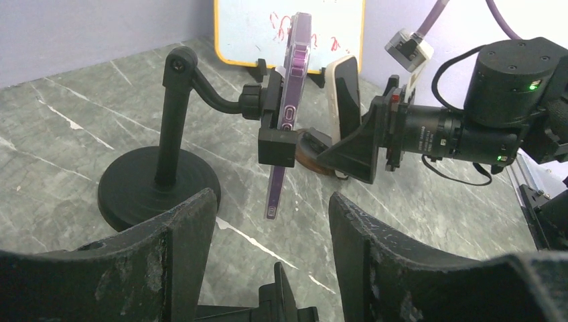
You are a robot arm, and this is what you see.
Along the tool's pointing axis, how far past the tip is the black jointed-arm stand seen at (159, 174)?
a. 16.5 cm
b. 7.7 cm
b
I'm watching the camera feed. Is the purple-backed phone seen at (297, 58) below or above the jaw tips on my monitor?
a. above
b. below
a
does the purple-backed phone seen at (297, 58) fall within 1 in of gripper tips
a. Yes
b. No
b
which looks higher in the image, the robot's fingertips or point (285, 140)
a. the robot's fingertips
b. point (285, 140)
b
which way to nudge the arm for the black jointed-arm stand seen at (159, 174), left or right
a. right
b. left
b
